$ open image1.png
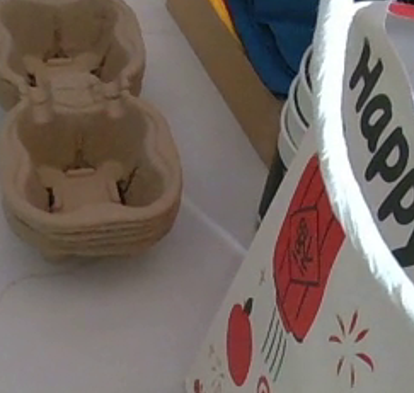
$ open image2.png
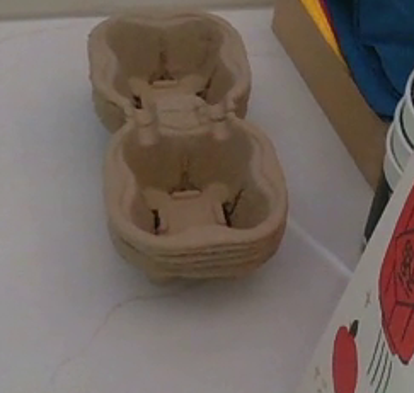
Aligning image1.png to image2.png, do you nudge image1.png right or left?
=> right
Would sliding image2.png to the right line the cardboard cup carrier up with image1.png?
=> no
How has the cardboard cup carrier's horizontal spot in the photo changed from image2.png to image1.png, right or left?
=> left
